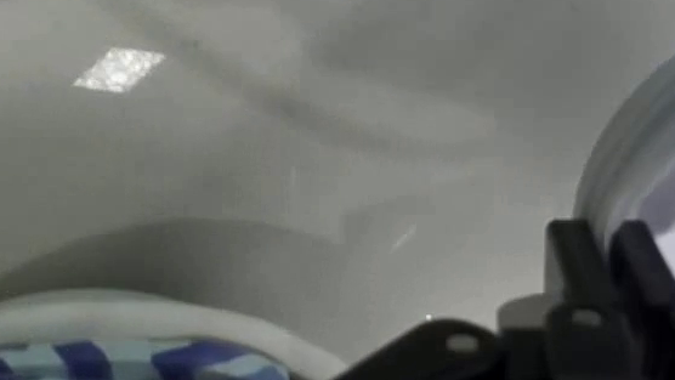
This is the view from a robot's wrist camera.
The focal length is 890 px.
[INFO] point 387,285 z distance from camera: 24.2 centimetres
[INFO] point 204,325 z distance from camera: 17.4 centimetres
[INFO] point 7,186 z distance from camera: 20.1 centimetres
